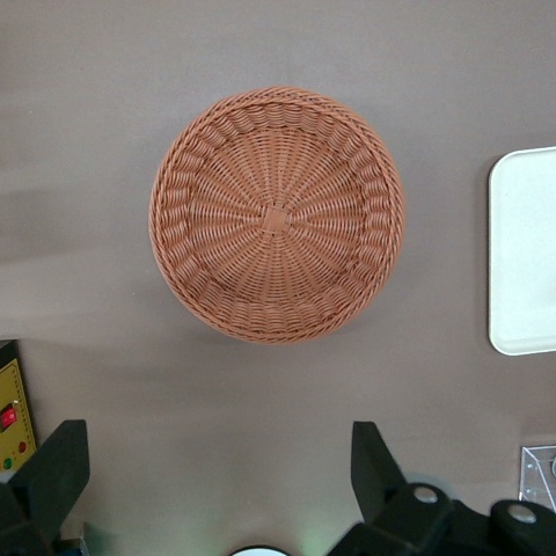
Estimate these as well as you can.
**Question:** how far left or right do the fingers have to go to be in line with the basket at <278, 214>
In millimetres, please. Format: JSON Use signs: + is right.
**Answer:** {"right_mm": 41}

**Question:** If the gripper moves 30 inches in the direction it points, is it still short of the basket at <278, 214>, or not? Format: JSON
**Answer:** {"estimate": false}

